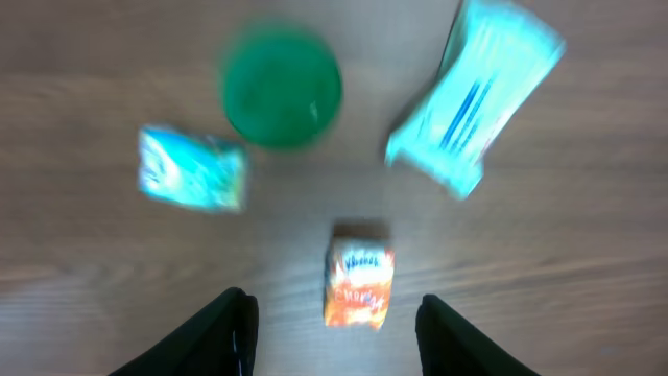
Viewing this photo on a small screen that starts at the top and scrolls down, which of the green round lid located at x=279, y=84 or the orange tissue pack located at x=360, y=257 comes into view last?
The orange tissue pack
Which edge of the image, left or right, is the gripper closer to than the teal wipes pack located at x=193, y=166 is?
Right
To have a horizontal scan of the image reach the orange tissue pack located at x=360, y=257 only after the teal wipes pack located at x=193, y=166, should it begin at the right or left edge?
Left
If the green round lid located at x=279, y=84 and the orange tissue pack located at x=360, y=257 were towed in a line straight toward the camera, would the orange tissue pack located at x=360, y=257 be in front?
No
